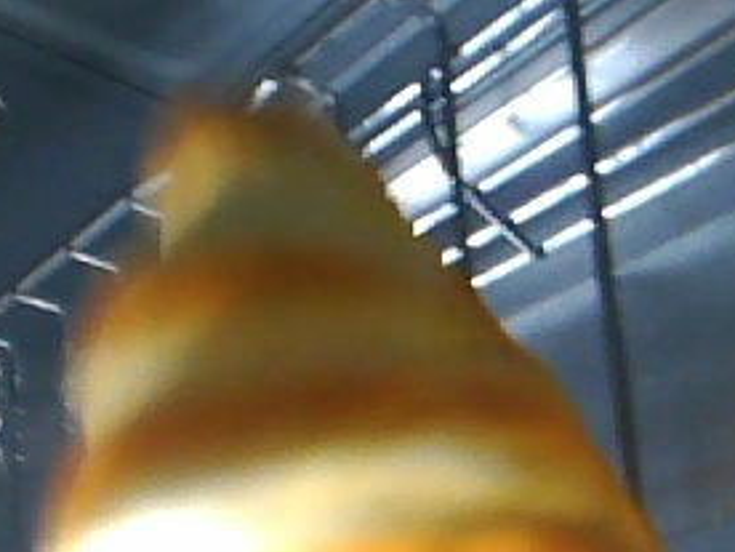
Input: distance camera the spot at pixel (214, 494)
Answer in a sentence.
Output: Looking through the camera, the spot at pixel (214, 494) is about 12.8 cm away.
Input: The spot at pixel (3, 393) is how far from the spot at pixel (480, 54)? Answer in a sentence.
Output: The distance of the spot at pixel (480, 54) from the spot at pixel (3, 393) is about 13.3 cm.
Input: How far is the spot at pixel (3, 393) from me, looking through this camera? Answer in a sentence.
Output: The spot at pixel (3, 393) appears at a camera distance of 30.1 cm.
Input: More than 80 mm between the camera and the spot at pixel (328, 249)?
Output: yes
